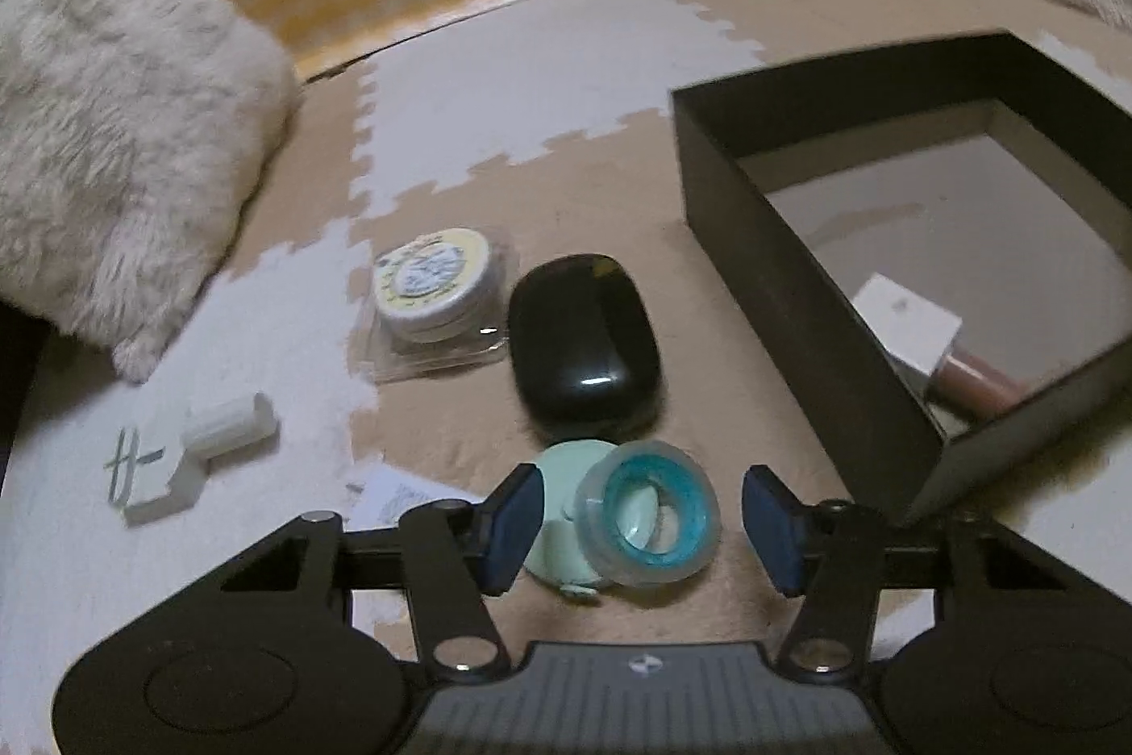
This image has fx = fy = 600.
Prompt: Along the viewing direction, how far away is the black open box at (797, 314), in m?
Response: The camera sees the black open box at (797, 314) at a depth of 0.180 metres.

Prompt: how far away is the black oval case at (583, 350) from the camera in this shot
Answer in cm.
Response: The distance between the lens and the black oval case at (583, 350) is 20.1 centimetres.

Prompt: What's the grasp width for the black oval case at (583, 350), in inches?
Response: The black oval case at (583, 350) is roughly 2.0 inches across.

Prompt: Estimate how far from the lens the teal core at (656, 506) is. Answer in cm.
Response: In camera coordinates, the teal core at (656, 506) has a depth of 17.8 centimetres.

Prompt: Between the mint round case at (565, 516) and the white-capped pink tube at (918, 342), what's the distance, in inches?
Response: The white-capped pink tube at (918, 342) lies at a distance from the mint round case at (565, 516) of about 5.1 inches.

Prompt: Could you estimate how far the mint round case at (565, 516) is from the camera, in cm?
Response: In camera coordinates, the mint round case at (565, 516) has a depth of 17.9 centimetres.

